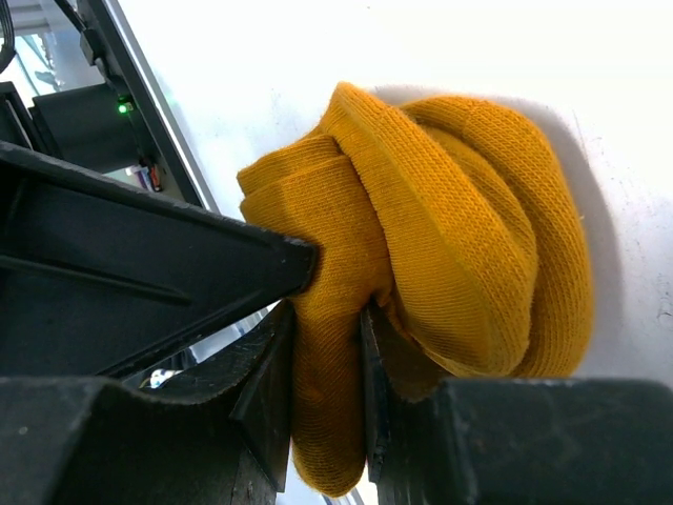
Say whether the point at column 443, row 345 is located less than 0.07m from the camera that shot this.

no

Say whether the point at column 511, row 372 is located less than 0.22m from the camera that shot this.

yes

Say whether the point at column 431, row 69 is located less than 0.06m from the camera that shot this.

no

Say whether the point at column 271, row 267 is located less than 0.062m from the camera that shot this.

no

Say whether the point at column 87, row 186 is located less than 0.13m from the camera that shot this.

yes

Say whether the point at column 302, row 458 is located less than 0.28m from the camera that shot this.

yes

